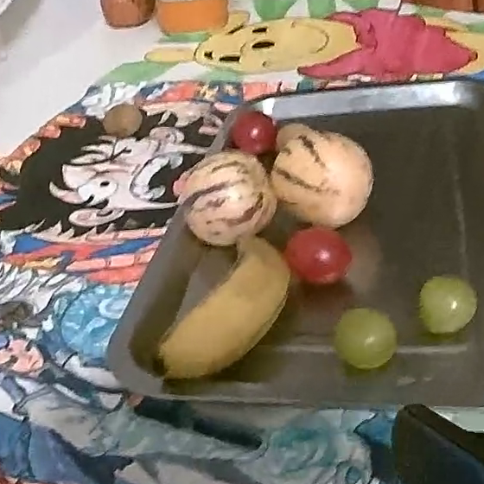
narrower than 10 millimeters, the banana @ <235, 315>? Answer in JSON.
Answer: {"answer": false}
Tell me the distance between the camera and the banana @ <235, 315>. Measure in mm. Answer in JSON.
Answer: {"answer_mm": 274}
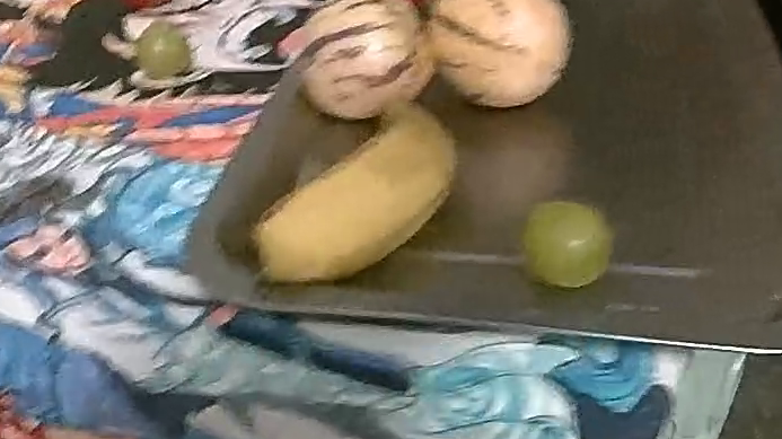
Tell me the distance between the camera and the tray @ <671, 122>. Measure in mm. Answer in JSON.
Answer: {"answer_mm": 296}
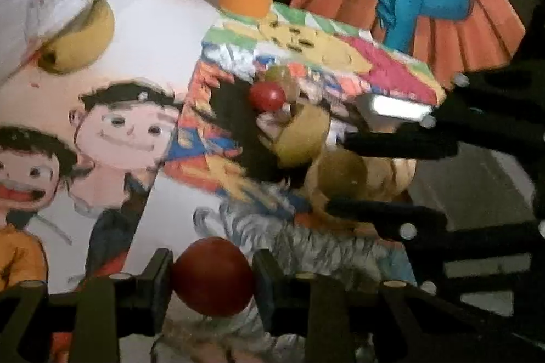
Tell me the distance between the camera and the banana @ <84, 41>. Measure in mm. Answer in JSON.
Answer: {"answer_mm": 333}
